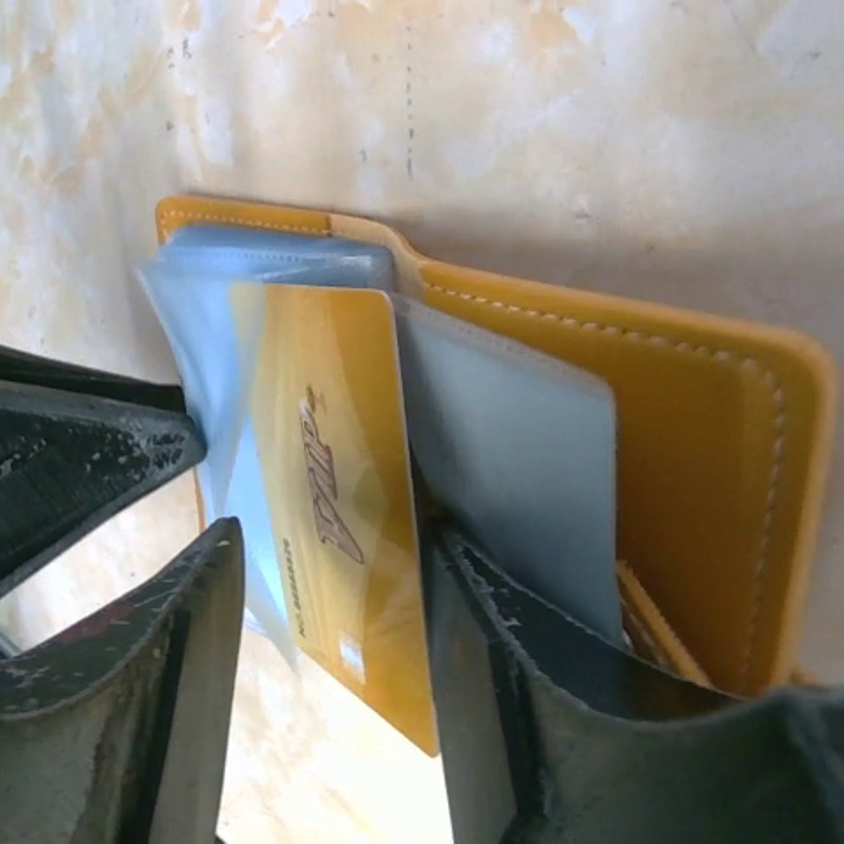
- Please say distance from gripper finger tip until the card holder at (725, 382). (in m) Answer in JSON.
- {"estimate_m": 0.078}
